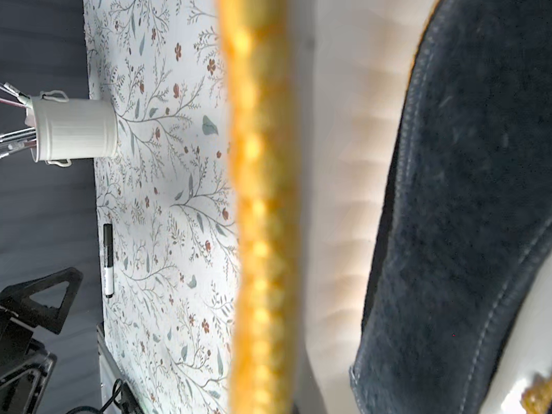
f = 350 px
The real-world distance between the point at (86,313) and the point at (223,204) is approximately 70 centimetres.
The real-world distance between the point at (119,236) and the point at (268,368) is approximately 64 centimetres.
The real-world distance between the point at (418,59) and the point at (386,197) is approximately 6 centimetres.
